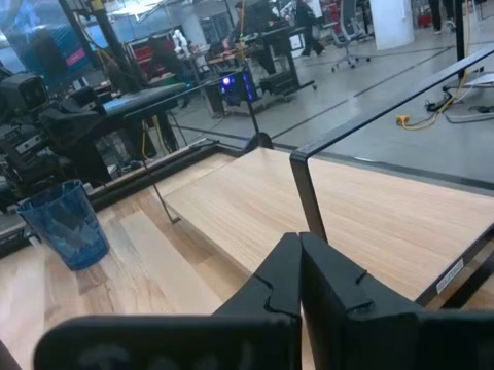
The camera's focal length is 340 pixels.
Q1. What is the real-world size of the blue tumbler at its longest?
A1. 13.2 cm.

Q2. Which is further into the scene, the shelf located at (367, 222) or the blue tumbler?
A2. The blue tumbler.

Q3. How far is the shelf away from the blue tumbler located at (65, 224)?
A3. 40.1 cm.

